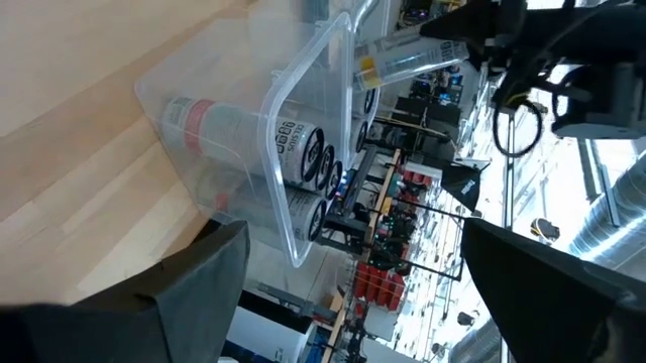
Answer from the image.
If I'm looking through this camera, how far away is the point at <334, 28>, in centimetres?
Around 30.0 centimetres.
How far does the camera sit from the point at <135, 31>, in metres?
Around 0.276 metres.
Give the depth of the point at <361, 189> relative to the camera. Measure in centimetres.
Around 351.4 centimetres.
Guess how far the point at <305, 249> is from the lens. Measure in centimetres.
Around 39.5 centimetres.
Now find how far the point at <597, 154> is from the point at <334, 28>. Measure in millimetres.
Around 4247 millimetres.
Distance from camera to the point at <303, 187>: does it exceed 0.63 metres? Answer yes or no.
No.
